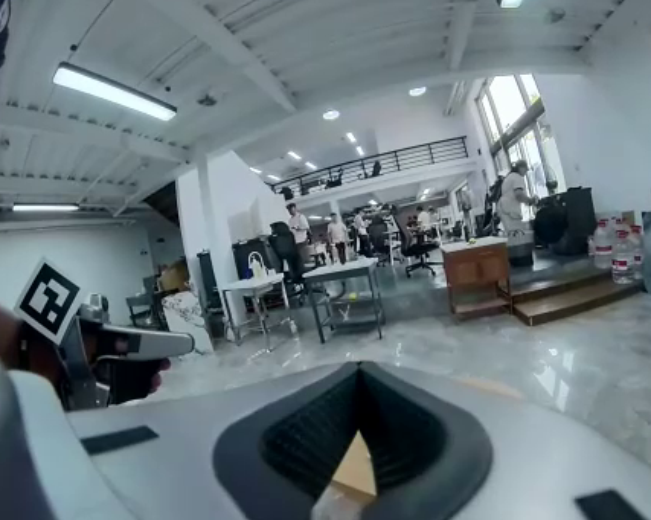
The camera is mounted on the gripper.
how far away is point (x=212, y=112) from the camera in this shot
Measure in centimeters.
244.3

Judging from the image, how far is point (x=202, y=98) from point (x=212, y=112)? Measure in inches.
33.5

